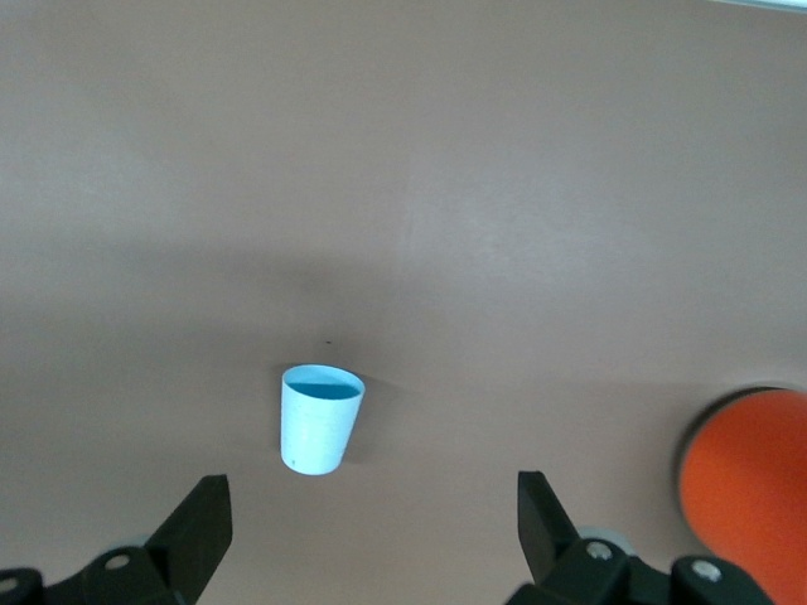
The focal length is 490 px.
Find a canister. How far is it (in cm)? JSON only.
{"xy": [753, 478], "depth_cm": 39.3}
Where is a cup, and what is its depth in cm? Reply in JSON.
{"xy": [318, 420], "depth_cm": 42.1}
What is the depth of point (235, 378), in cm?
48.6
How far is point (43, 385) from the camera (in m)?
0.490
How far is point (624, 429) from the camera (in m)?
0.486
